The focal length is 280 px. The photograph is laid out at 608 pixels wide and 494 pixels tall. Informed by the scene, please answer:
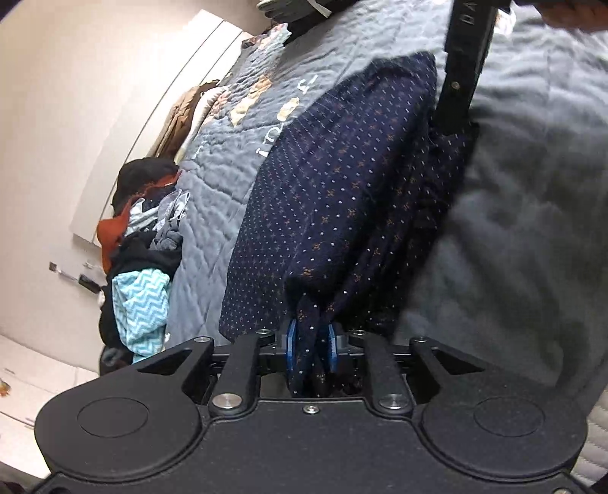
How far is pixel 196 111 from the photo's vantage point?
125.9 cm

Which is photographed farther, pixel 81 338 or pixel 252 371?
pixel 81 338

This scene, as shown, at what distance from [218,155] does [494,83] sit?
0.713m

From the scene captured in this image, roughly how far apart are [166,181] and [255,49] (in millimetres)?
869

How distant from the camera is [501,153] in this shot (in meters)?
0.149

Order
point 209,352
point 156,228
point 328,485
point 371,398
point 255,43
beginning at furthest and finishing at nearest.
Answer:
1. point 255,43
2. point 156,228
3. point 209,352
4. point 371,398
5. point 328,485

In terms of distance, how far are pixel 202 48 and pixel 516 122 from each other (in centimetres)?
189.4

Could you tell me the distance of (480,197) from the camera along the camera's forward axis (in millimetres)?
156

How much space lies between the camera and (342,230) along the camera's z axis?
14.0cm

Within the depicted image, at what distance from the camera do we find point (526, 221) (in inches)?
5.01

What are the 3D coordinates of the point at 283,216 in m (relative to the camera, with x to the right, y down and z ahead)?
(-0.021, -0.028, 0.215)

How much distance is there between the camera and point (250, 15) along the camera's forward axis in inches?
54.71

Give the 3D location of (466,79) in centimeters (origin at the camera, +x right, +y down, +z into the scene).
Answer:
(8.7, -9.7, 11.9)

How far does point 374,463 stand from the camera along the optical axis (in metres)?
0.043

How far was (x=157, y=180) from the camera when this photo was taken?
1.137 meters

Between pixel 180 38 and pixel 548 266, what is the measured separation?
2025 mm

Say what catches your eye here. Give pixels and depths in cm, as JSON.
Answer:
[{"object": "grey quilt", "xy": [213, 212], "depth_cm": 53.1}, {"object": "navy garment", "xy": [334, 198], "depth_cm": 14.9}]
